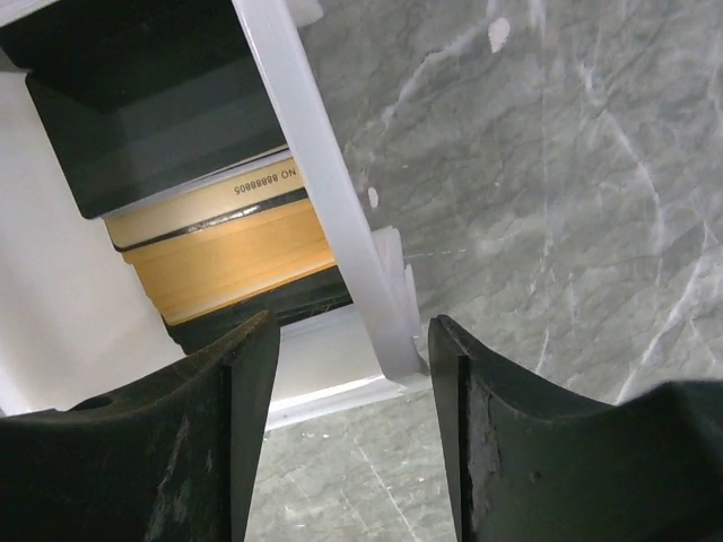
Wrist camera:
what's the real distance the spot at [85, 341] to the spot at [676, 355]
(A) 0.247 m (B) 0.428 m
(A)

Does the spot at [85, 341] sit beyond the 0.08 m mark from the camera?
(A) Yes (B) No
(A)

quick q: the spot at [493, 471] under 0.17 m from the cam?
(A) No (B) Yes
(B)

Camera distance of the spot at [307, 313]?
(A) 0.097 m (B) 0.765 m (C) 0.193 m (D) 0.384 m
(C)

Tell me how far into the scene the spot at [333, 497] sits, measured from the camera.
(A) 0.473 m (B) 0.239 m
(B)

What's the length of the vector from the spot at [333, 497] to the spot at [414, 265]?
(A) 0.067 m (B) 0.140 m (C) 0.292 m (D) 0.032 m
(B)

depth of the spot at [414, 265]
(A) 0.099 m (B) 0.371 m (C) 0.191 m
(C)

Quick check: how far is the spot at [493, 471] from the spot at [415, 417]?
(A) 0.150 m (B) 0.235 m
(A)

